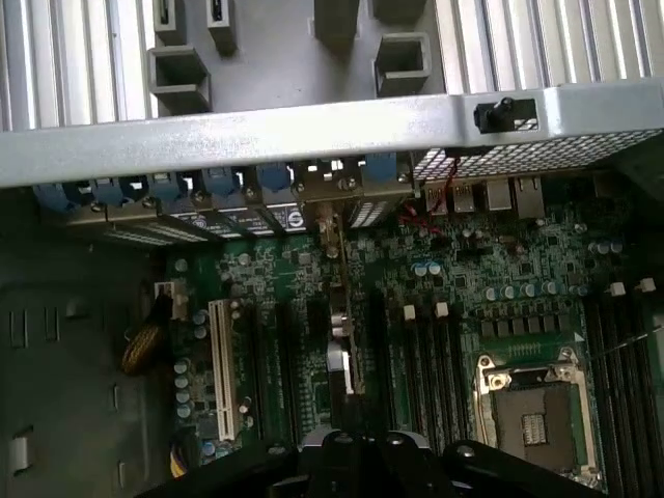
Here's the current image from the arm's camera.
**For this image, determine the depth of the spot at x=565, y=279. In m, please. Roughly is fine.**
about 0.27 metres

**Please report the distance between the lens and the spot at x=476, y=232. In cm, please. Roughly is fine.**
about 27 centimetres

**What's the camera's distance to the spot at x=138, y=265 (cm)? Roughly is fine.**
about 25 centimetres

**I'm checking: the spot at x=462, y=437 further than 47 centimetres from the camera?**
no

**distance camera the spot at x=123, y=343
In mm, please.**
about 221 millimetres

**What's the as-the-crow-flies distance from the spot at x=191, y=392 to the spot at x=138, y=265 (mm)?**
about 88 millimetres

